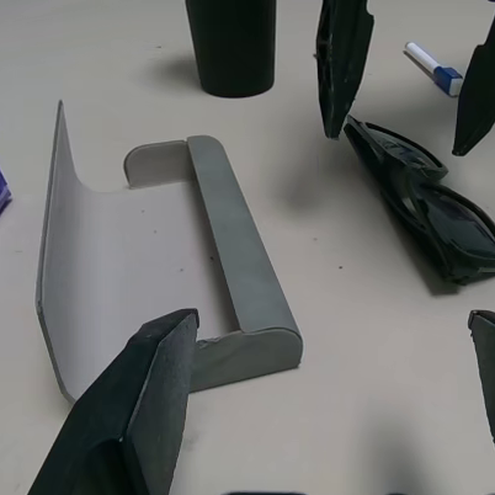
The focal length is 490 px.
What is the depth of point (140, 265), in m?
0.23
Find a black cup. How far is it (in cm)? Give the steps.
Location: (232, 31)
Opposite edges: (195, 48), (273, 48)
Apparent span = 273 - 195 = 78 px
True span ≈ 5.9 cm
Distance = focal length * true span / apparent span = 490 * 5.9 / 78 = 37.1 cm
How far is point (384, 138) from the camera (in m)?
0.30
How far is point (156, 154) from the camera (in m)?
0.27
